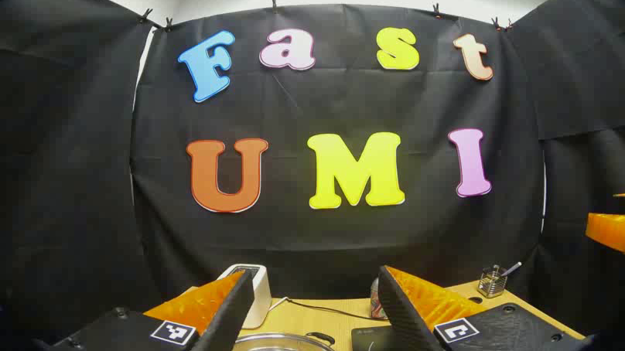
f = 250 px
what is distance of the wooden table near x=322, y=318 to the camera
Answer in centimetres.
58.2 centimeters.
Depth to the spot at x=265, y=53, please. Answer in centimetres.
69.5 centimeters.
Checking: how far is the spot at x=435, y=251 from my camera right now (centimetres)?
69.4 centimeters.
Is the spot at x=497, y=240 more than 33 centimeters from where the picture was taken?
Yep.
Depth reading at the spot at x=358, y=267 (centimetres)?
70.8 centimeters.
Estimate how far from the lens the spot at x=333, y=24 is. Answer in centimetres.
68.9 centimeters.
